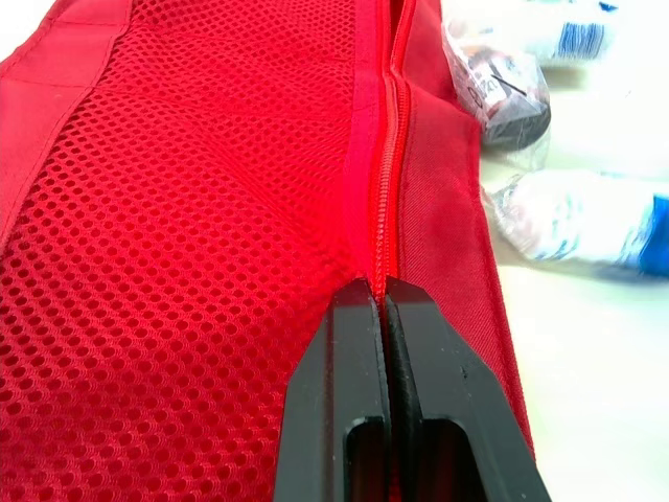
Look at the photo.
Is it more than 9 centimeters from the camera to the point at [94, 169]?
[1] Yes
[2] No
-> 1
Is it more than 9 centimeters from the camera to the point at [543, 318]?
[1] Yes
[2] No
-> 1
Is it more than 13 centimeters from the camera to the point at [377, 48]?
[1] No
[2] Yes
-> 2
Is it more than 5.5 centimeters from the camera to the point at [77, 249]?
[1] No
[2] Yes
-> 2
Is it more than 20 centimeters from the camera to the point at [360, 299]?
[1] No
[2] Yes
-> 1
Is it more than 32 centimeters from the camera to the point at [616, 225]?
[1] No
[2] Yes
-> 1
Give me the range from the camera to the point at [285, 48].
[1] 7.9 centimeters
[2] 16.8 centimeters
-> 2
